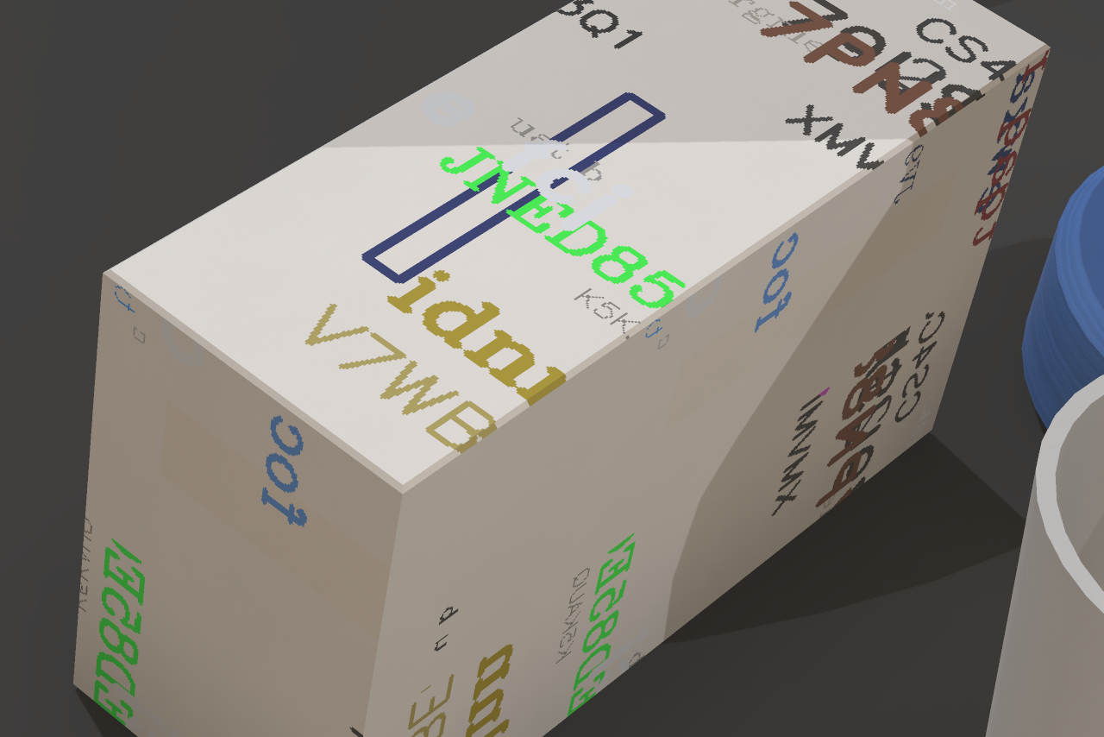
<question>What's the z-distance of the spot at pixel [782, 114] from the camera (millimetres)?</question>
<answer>558 mm.</answer>
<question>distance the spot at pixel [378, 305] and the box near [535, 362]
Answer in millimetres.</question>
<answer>26 mm.</answer>
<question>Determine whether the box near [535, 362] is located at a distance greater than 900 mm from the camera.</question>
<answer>Nope.</answer>
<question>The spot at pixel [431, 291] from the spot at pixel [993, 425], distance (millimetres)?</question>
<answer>180 mm.</answer>
